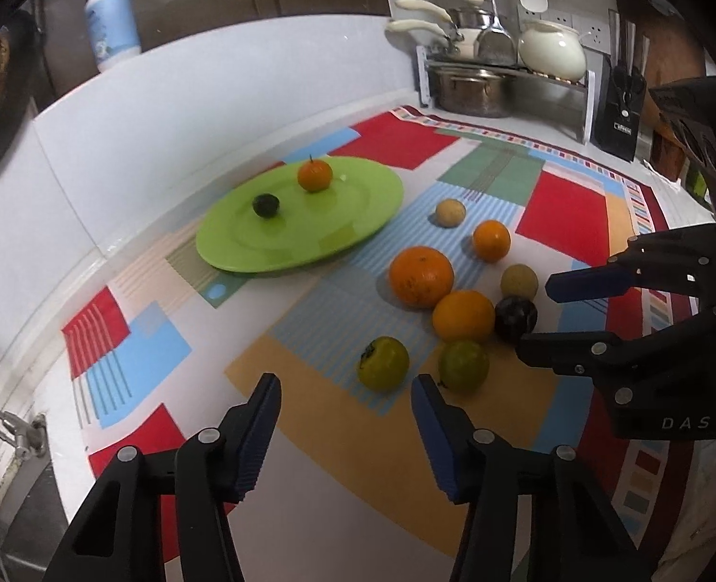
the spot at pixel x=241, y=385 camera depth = 17 cm
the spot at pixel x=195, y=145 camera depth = 30 cm
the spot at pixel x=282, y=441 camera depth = 14 cm
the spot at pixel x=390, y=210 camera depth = 25 cm
